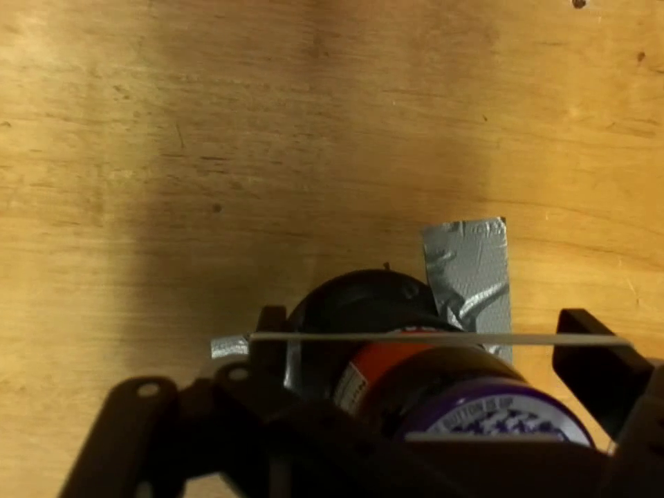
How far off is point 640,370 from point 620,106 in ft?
0.73

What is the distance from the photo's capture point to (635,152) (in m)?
0.30

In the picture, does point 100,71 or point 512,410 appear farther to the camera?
point 100,71

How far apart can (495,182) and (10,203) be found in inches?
9.64

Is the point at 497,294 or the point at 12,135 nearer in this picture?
the point at 12,135

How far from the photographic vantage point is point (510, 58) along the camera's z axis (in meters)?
0.28

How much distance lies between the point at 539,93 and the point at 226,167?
6.91 inches

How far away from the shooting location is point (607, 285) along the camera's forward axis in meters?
0.30

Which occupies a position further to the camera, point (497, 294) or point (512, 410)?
point (497, 294)

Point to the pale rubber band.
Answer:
(435, 337)

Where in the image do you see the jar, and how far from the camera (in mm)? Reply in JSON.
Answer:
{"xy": [394, 363], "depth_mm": 181}

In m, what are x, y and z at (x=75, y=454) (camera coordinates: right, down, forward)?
(-0.127, 0.102, 0.250)

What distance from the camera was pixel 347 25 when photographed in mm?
257

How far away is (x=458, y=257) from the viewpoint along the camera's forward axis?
0.922 feet

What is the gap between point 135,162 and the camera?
0.24 meters

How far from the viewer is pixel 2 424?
0.24 meters

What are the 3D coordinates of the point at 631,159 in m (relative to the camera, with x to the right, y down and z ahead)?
(0.174, -0.052, 0.297)

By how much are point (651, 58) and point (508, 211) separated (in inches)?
4.77

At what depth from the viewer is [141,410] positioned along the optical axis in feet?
0.32
